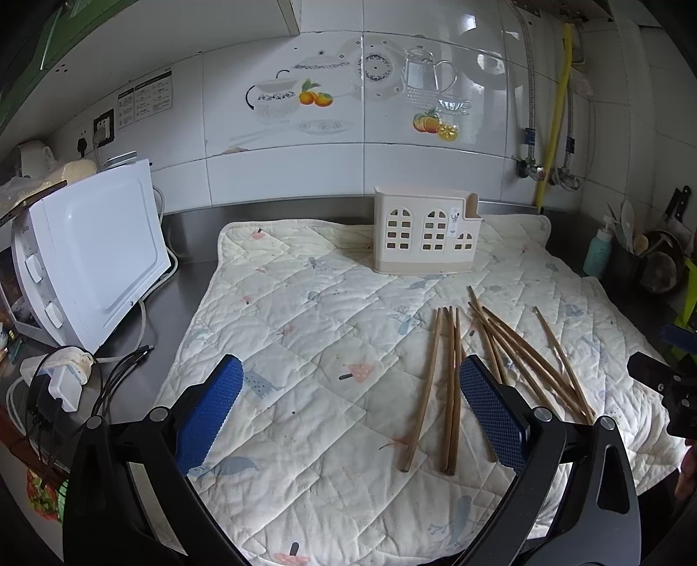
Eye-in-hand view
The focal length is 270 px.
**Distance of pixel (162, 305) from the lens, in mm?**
about 399 millimeters

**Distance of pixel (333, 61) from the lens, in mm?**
about 385 millimeters

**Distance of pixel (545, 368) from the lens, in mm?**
about 256 millimeters

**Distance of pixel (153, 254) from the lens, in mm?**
about 420 millimeters

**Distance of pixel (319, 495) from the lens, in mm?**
about 160 millimeters

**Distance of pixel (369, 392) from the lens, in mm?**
about 253 millimeters

